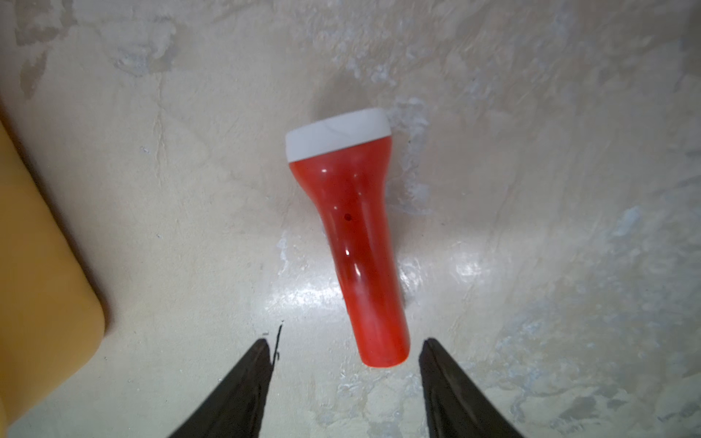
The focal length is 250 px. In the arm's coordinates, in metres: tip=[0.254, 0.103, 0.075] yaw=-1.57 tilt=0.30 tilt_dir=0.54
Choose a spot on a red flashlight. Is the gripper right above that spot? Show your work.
Red flashlight: at (339, 149)
Where the gripper would land: (357, 312)
Error right in the picture ≈ -0.007 m
Error up in the picture ≈ 0.073 m
Picture right, in the arm's axes = (cos(yaw), sin(yaw)) = (cos(-1.57), sin(-1.57)) = (0.001, -1.000)
Picture up, in the arm's axes = (-sin(yaw), cos(yaw)) = (1.000, 0.001)
Move = error right × picture right + error up × picture up = -0.007 × (0.001, -1.000) + 0.073 × (1.000, 0.001) = (0.073, 0.007) m
Goal = tip + move = (0.254, 0.103) + (0.073, 0.007) = (0.327, 0.110) m
Distance to move = √(0.073² + 0.007²) = 0.073 m
Lined up (within 0.02 m)? 0.073 ≥ 0.02, so no
